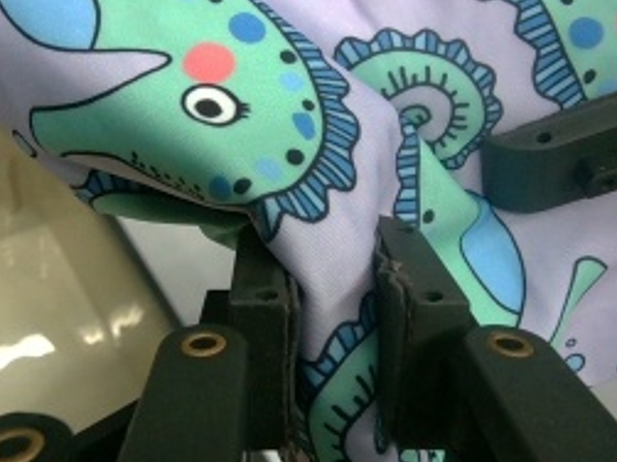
How far would I have to move to get from the surface at (411, 298) to the surface at (1, 261) in a straight line (cm)? No need to be exact. Don't use digits.
=> Twenty-six centimetres.
how far is the surface at (365, 148) from the surface at (222, 47) in real life
Use cm. No need to be exact. Don't use digits.
=> Three centimetres.
Depth of the surface at (197, 23) from the viewer (cm)? No need to be exact. Don't use digits.
=> Eight centimetres.
Compute the depth of the surface at (1, 261) in camera coordinates. Use cm. No need to be exact. Don't use digits.
=> Twenty-six centimetres.
Estimate depth: the surface at (365, 148). Use cm. No need to be exact. Don't use digits.
=> Nine centimetres.
